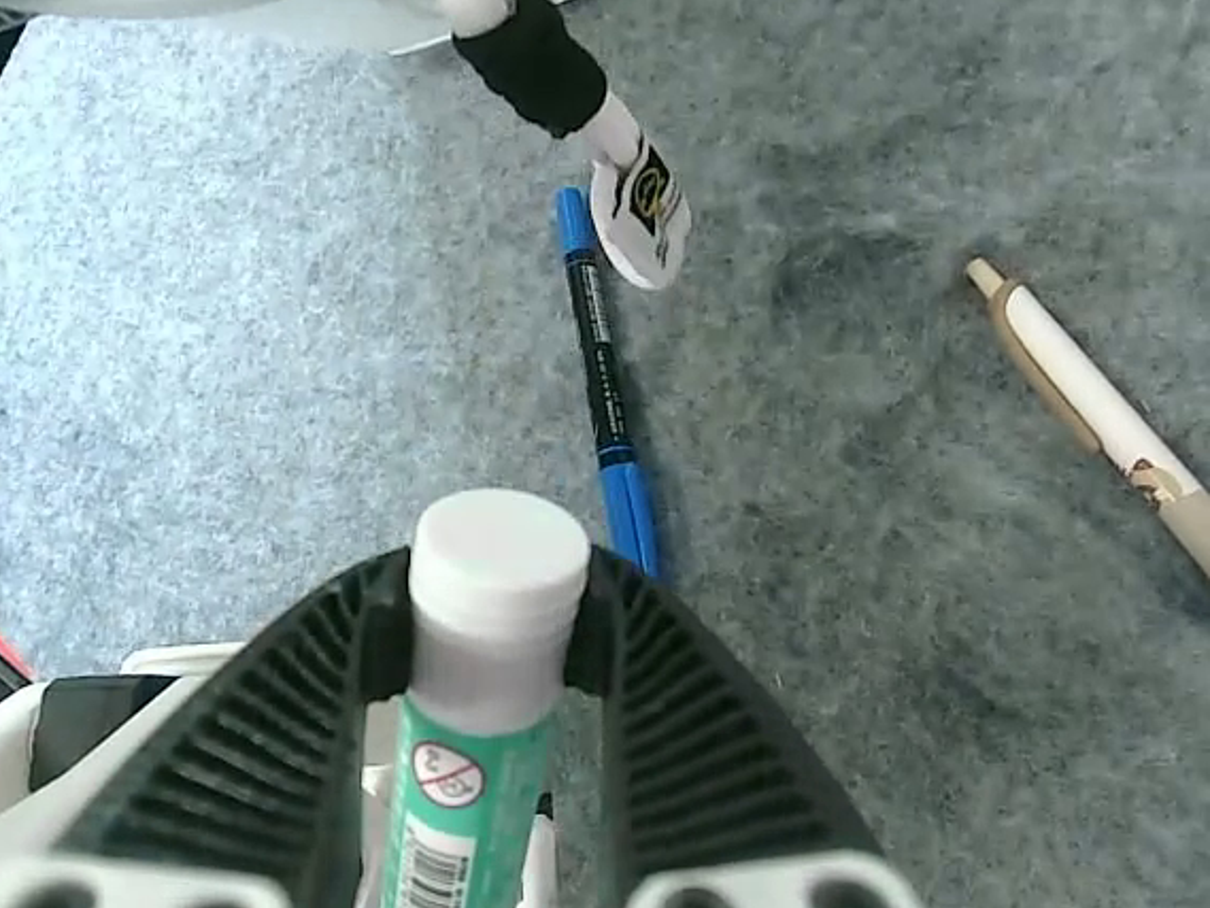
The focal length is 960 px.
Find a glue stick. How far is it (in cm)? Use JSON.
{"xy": [498, 556], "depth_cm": 11.8}
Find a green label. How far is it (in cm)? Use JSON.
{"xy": [466, 789], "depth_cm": 12.6}
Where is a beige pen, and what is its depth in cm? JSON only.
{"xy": [1074, 390], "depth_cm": 22.7}
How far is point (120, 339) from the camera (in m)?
0.424
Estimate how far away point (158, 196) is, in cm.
43.7
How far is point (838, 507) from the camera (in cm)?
25.5
